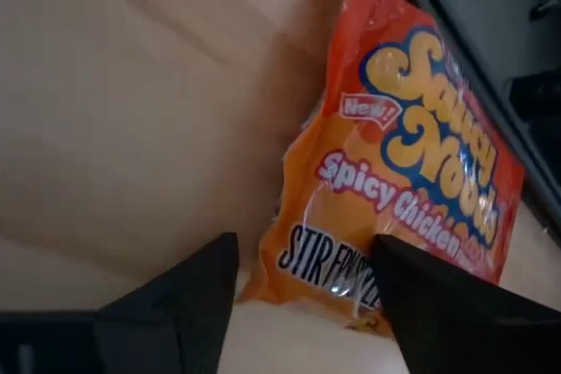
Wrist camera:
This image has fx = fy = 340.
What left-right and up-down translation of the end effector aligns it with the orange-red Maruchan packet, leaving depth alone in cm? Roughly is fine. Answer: right 3, up 2
